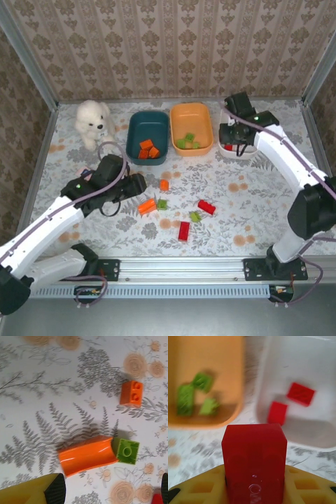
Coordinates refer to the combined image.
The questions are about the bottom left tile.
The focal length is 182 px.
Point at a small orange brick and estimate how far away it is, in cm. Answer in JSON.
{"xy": [131, 393], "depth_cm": 24.4}
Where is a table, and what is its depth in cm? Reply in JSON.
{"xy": [29, 396], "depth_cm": 21.8}
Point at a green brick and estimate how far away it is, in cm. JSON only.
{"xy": [127, 450], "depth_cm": 24.9}
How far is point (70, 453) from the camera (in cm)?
21.8
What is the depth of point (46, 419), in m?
0.225
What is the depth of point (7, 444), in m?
0.206
